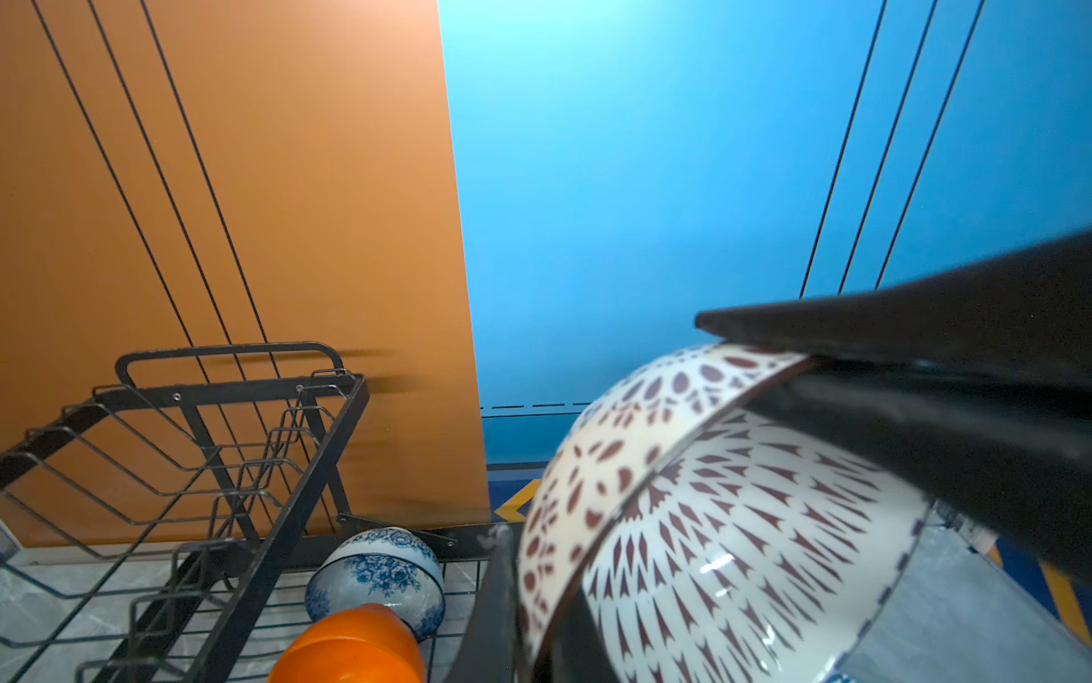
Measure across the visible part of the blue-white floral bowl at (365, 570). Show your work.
Physical span ~ 11.3 cm
Edges: (320, 567), (442, 591)
Span in the image = sqrt((442 - 320)**2 + (591 - 567)**2) = 124 px
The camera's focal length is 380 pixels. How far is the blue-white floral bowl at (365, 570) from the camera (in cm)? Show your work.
Depth = focal length * physical span / span in the image = 380 * 11.3 / 124 = 34.6 cm
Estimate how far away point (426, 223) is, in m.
0.334
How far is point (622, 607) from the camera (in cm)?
12.5
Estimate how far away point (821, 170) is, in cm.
32.4
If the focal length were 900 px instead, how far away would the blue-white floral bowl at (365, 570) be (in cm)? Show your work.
Depth = focal length * physical span / span in the image = 900 * 11.3 / 124 = 82.0 cm
